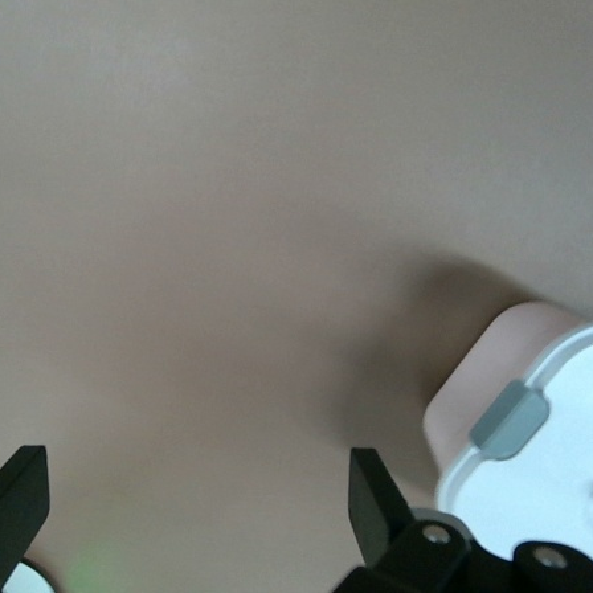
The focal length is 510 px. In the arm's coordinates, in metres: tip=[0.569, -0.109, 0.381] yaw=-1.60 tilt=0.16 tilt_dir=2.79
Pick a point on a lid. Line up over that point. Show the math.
Lid: pixel (557, 470)
Where the gripper would land: (238, 253)
Gap right in the image: about 0.263 m
Gap up in the image: about -0.155 m
Image right, in the arm's axes = (cos(yaw), sin(yaw)) = (cos(-1.60), sin(-1.60)) = (-0.029, -1.000)
Image up, in the arm's axes = (-sin(yaw), cos(yaw)) = (1.000, -0.029)
Move = gap right * image right + gap up * image up = 0.263 * (-0.029, -1.000) + (-0.155) * (1.000, -0.029) = (-0.163, -0.259) m
New position = tip + move = (0.569, -0.109) + (-0.163, -0.259) = (0.406, -0.368) m
Length of the move = sqrt((-0.163)^2 + (-0.259)^2) = 0.306 m
Already lined up (within 0.02 m)? 0.306 >= 0.02, so no
